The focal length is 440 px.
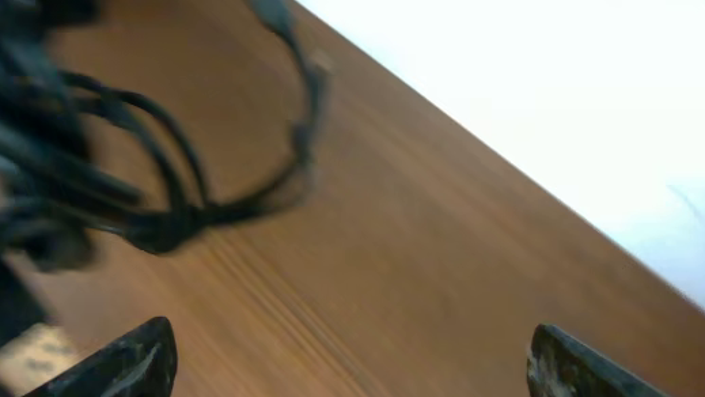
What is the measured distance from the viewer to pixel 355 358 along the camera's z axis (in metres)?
0.500

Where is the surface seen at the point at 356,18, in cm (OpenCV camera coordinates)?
(0.7, -29.8, 72.2)

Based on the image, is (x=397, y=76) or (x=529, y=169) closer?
(x=529, y=169)

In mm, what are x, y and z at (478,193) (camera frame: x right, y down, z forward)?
(188, -7, 652)

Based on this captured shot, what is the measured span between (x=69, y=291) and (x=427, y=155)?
19.22 inches

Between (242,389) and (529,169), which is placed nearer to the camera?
(242,389)

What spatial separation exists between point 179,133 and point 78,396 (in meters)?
0.580

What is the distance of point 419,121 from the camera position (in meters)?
0.702

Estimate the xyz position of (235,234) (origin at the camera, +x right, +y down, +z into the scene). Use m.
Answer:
(-0.143, 0.044, 0.545)

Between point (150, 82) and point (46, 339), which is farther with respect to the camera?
point (150, 82)

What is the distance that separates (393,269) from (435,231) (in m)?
0.086

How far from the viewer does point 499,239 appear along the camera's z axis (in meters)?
0.619

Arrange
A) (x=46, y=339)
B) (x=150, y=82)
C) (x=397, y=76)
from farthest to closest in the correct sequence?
(x=397, y=76), (x=150, y=82), (x=46, y=339)

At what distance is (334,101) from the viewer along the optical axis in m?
0.687

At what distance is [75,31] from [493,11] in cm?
60.5

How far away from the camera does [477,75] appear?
2.090ft

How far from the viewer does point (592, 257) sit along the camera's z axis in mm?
634

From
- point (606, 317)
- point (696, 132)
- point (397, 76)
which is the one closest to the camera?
point (696, 132)

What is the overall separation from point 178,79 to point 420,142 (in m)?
0.374

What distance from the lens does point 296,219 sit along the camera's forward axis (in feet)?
1.879

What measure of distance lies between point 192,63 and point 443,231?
452 mm

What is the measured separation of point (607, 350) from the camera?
56.6 cm

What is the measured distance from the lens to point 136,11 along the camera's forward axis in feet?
2.299
